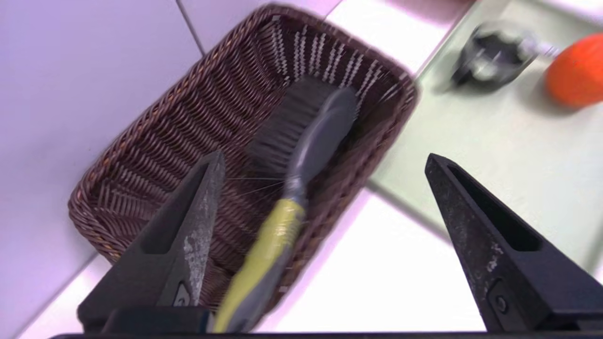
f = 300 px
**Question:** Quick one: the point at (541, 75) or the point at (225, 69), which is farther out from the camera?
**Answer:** point at (541, 75)

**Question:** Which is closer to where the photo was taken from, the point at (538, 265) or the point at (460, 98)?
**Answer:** point at (538, 265)

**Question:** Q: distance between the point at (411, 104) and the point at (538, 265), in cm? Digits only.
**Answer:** 23.2

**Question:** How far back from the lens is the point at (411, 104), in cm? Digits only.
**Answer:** 28.4

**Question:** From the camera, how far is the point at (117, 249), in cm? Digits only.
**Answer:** 23.7

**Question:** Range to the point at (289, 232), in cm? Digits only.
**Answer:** 24.5

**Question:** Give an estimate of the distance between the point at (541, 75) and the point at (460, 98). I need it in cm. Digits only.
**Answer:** 11.6

